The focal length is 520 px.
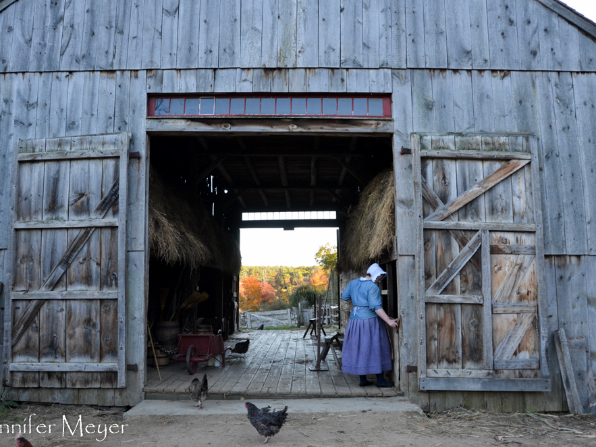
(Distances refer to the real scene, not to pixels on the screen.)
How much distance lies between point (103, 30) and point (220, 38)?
1463 mm

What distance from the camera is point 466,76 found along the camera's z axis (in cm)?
629

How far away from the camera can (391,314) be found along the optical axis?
7.71m

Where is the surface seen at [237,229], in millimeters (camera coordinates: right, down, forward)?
(-1774, 167, 15059)

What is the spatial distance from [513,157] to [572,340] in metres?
2.19

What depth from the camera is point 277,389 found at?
6195 millimetres

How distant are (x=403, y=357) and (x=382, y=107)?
9.73 ft

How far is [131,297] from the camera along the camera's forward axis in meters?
5.97

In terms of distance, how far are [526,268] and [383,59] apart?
297 cm

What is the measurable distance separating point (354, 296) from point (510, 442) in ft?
8.14

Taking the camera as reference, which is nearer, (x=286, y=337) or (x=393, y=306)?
(x=393, y=306)

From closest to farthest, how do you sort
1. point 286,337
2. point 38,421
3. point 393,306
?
point 38,421 → point 393,306 → point 286,337

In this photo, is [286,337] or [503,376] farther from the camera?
[286,337]

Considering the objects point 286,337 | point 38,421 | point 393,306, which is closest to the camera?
point 38,421

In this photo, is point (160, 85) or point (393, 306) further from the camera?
point (393, 306)

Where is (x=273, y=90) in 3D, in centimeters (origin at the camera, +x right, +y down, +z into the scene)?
(-30, -161, 624)

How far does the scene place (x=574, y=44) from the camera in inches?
252

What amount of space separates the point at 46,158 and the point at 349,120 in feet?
12.0

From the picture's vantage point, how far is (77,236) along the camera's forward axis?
602 centimetres

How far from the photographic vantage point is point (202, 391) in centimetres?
552

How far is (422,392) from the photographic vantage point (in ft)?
19.2

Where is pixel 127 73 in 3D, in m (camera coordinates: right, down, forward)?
(-2.09, -1.84, 6.28)

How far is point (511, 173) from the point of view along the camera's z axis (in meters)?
6.09
